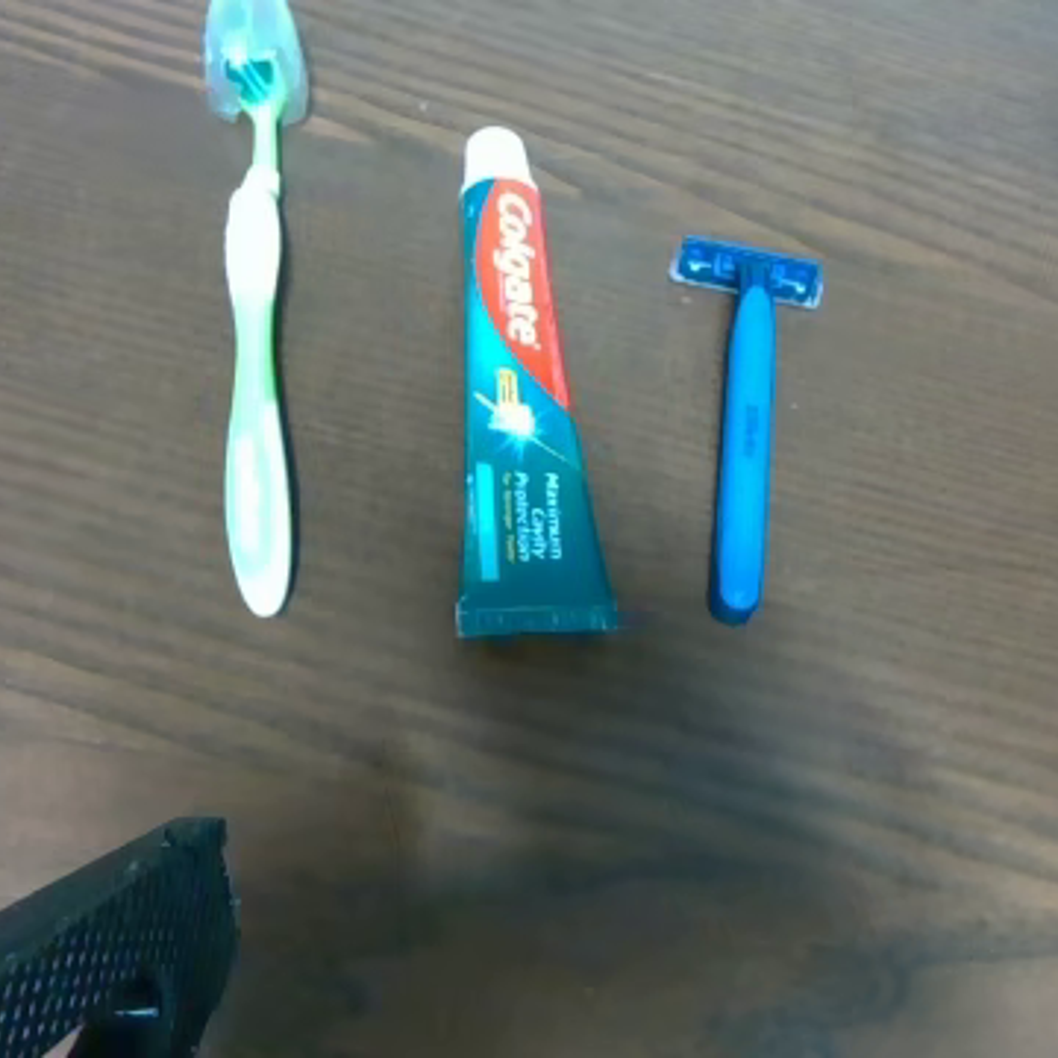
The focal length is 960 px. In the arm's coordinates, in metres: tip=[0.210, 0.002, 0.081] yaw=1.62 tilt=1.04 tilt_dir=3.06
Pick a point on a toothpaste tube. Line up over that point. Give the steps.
Toothpaste tube: pixel (536, 589)
Where the gripper would land: (553, 989)
Error right in the image ≈ -0.010 m
Error up in the image ≈ 0.076 m
Image right, in the arm's axes = (cos(yaw), sin(yaw)) = (cos(1.62), sin(1.62)) = (-0.049, 0.999)
Image up, in the arm's axes = (-sin(yaw), cos(yaw)) = (-0.999, -0.049)
Move = error right × image right + error up × image up = -0.010 × (-0.049, 0.999) + 0.076 × (-0.999, -0.049) = (-0.075, -0.014) m
Goal = tip + move = (0.210, 0.002) + (-0.075, -0.014) = (0.135, -0.012) m
Distance to move = √((-0.075)² + (-0.014)²) = 0.076 m
Lined up to begin with (within 0.02 m)? 0.076 ≥ 0.02, so no
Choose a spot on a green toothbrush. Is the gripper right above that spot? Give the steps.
Green toothbrush: pixel (257, 60)
Where the gripper would land: (553, 989)
Error right in the image ≈ -0.099 m
Error up in the image ≈ 0.223 m
Image right, in the arm's axes = (cos(yaw), sin(yaw)) = (cos(1.62), sin(1.62)) = (-0.049, 0.999)
Image up, in the arm's axes = (-sin(yaw), cos(yaw)) = (-0.999, -0.049)
Move = error right × image right + error up × image up = -0.099 × (-0.049, 0.999) + 0.223 × (-0.999, -0.049) = (-0.218, -0.110) m
Goal = tip + move = (0.210, 0.002) + (-0.218, -0.110) = (-0.008, -0.108) m
Distance to move = √((-0.218)² + (-0.110)²) = 0.244 m
Lined up (within 0.02 m)? 0.244 ≥ 0.02, so no
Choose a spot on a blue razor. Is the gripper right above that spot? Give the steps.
Blue razor: pixel (765, 277)
Where the gripper would land: (553, 989)
Error right in the image ≈ 0.045 m
Error up in the image ≈ 0.180 m
Image right, in the arm's axes = (cos(yaw), sin(yaw)) = (cos(1.62), sin(1.62)) = (-0.049, 0.999)
Image up, in the arm's axes = (-sin(yaw), cos(yaw)) = (-0.999, -0.049)
Move = error right × image right + error up × image up = 0.045 × (-0.049, 0.999) + 0.180 × (-0.999, -0.049) = (-0.182, 0.036) m
Goal = tip + move = (0.210, 0.002) + (-0.182, 0.036) = (0.028, 0.038) m
Distance to move = √((-0.182)² + 0.036²) = 0.186 m
Lined up (within 0.02 m)? 0.186 ≥ 0.02, so no
